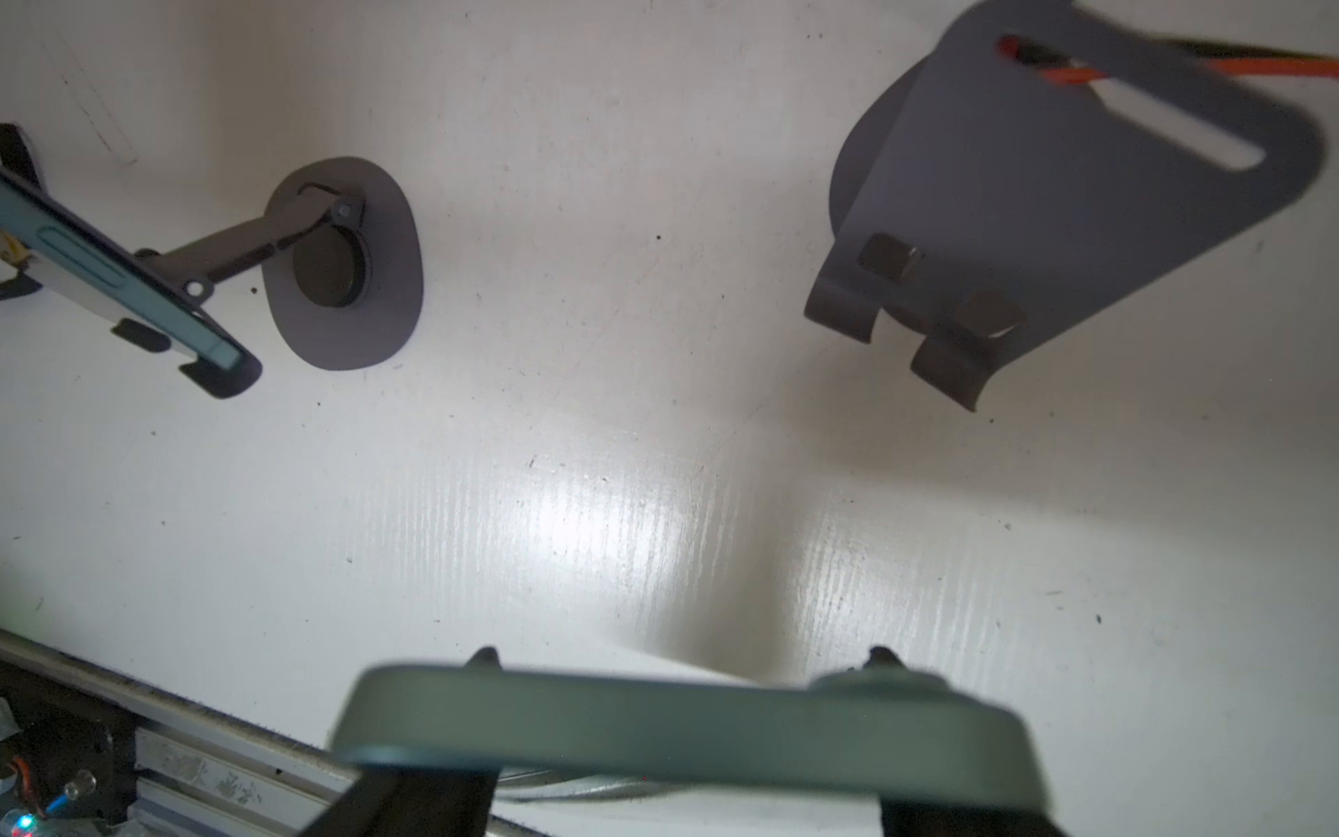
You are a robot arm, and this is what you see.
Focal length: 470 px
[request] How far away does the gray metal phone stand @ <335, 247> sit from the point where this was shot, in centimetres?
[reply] 19.2
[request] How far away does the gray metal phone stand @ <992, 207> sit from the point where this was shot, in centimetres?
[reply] 9.8
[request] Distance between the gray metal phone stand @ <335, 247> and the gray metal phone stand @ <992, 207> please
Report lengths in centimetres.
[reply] 22.9
